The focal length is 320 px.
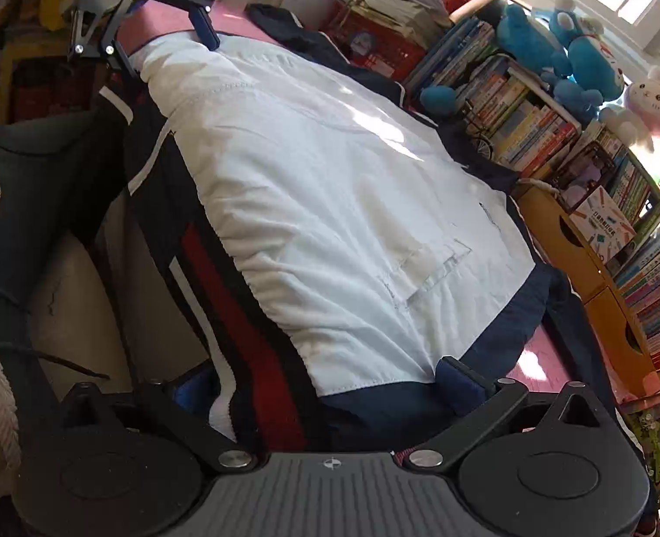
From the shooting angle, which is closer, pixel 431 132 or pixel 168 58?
pixel 168 58

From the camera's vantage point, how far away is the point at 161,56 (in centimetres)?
19.7

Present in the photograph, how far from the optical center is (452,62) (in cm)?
58.4

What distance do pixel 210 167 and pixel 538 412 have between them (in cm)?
16.2

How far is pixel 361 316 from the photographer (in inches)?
5.39

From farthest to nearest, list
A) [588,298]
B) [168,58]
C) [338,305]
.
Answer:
[588,298] > [168,58] > [338,305]

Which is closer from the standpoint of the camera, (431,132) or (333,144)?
(333,144)

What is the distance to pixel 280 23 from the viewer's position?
568mm

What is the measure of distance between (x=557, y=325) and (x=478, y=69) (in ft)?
1.86

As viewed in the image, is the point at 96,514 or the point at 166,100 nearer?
the point at 96,514

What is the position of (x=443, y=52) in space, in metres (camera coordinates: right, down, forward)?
(0.253, -0.488, 0.588)

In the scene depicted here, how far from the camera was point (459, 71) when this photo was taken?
1.924 feet

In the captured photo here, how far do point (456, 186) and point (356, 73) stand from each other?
0.27 metres

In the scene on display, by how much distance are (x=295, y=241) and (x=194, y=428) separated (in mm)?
89

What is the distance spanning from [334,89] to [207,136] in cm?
24.3

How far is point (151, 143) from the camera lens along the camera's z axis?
0.17 m

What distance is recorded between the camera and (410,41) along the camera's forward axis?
0.59 m

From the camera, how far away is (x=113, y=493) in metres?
0.04

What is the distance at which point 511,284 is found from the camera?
273 millimetres

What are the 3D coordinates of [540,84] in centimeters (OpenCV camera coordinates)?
(43.6, -39.2, 49.9)

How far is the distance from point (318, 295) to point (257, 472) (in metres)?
0.08

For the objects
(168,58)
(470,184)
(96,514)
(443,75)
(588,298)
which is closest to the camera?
(96,514)

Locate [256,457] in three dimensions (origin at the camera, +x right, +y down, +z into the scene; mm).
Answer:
(-14, 37, 55)
